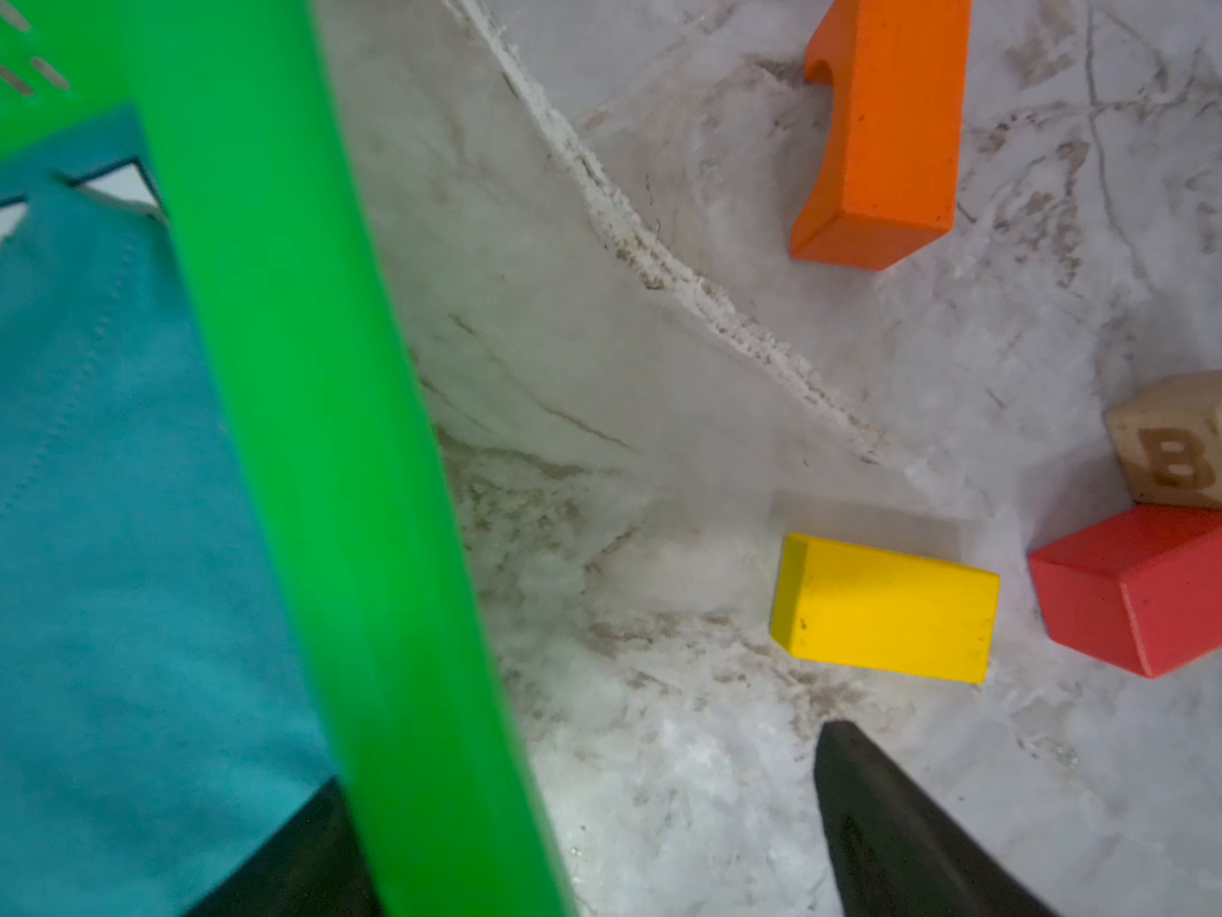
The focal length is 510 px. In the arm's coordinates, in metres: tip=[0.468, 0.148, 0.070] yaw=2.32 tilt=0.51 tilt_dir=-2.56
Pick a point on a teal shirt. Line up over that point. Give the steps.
Teal shirt: at (59, 516)
Where the gripper would land: (609, 653)
Offset right in the image ≈ -0.124 m
Offset up in the image ≈ 0.038 m
Image right, in the arm's axes = (cos(yaw), sin(yaw)) = (cos(2.32), sin(2.32)) = (-0.681, 0.732)
Image up, in the arm's axes = (-sin(yaw), cos(yaw)) = (-0.732, -0.681)
Move = offset right * image right + offset up * image up = -0.124 * (-0.681, 0.732) + 0.038 * (-0.732, -0.681) = (0.057, -0.117) m
New position = tip + move = (0.468, 0.148) + (0.057, -0.117) = (0.525, 0.031) m
Distance to move = sqrt(0.057^2 + (-0.117)^2) = 0.130 m
Lined up before the move (within 0.02 m)? 0.130 >= 0.02, so no
